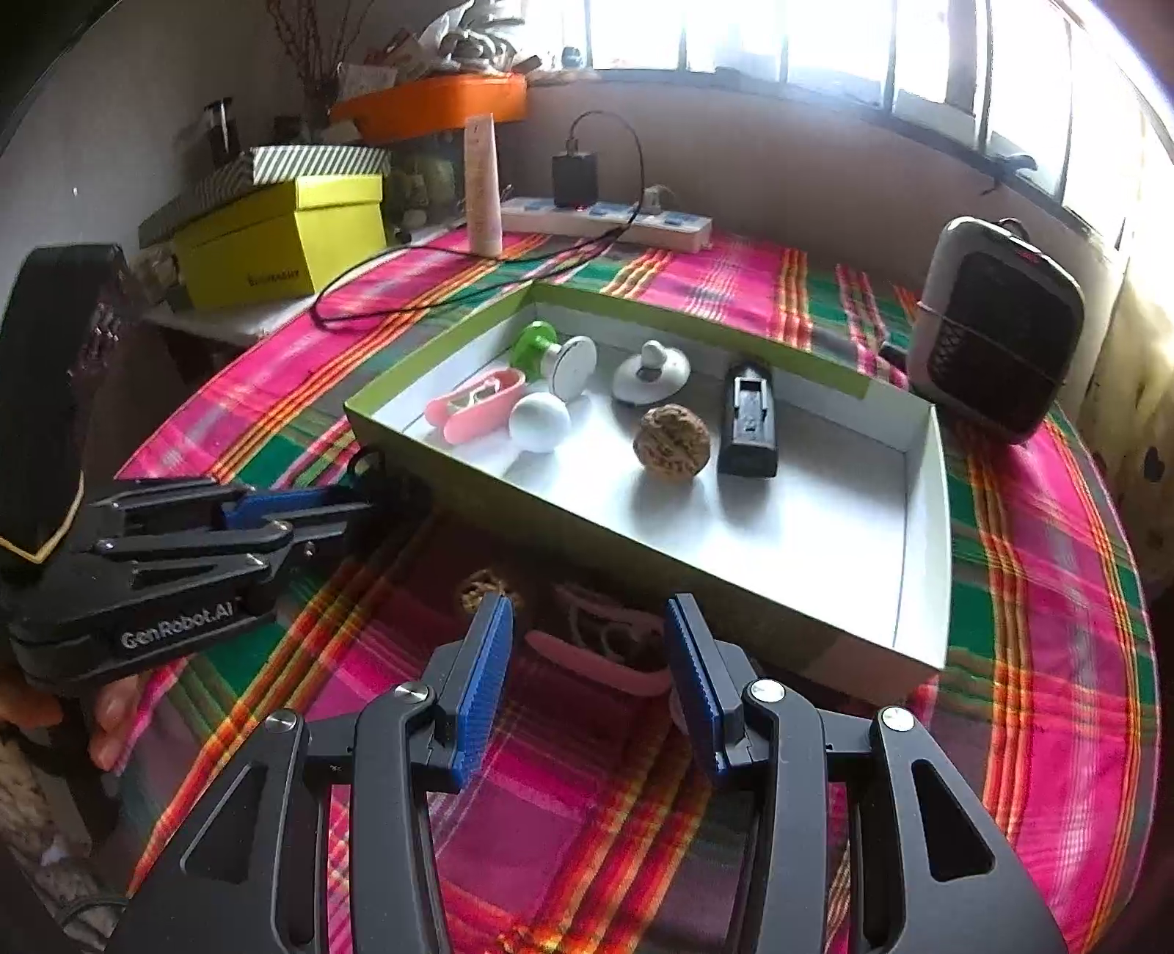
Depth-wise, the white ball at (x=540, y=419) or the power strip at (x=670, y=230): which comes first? the white ball
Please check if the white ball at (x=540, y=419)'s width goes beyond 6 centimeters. nope
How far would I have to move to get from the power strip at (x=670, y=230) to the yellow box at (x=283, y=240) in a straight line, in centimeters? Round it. 39 centimeters
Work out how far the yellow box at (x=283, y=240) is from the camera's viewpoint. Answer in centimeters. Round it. 33 centimeters
